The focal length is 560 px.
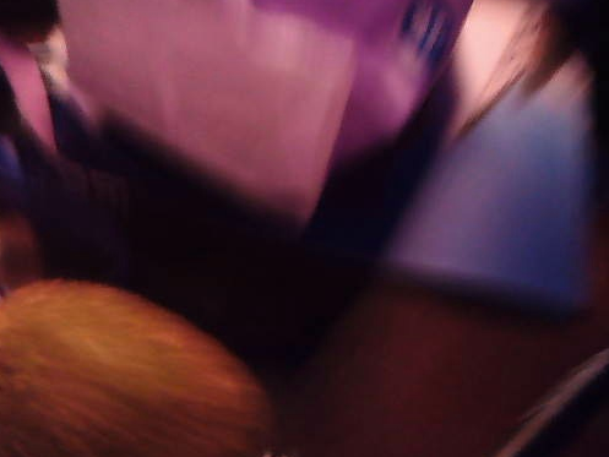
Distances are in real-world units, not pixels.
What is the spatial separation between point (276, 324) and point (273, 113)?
0.07 metres

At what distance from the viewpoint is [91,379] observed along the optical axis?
110 mm

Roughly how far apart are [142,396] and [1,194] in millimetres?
114

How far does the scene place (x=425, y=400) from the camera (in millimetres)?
172

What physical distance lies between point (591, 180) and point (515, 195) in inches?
1.50

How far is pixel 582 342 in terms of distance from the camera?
0.617 ft

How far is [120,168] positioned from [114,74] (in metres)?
0.03

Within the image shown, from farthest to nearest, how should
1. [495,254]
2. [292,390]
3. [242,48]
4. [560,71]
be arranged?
[560,71] > [495,254] > [292,390] > [242,48]

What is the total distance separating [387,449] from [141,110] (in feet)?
0.42

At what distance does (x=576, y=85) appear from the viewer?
0.24m

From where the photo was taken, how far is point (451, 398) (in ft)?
0.57

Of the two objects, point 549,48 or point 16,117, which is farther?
point 549,48

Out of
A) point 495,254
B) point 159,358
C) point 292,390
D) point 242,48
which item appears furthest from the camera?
point 495,254

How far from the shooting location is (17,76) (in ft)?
0.66

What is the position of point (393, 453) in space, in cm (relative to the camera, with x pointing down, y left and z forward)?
(6.7, -2.7, 16.3)

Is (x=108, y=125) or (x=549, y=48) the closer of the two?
(x=108, y=125)

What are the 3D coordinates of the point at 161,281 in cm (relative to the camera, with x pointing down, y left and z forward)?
(1.7, 4.6, 18.1)

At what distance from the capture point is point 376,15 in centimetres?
17.4

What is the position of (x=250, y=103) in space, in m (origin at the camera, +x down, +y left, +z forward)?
(-0.034, 0.014, 0.153)

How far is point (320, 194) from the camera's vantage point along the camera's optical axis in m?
0.17

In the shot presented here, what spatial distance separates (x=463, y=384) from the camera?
0.18m

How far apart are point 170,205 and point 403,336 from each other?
3.51 inches

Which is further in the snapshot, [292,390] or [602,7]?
[602,7]
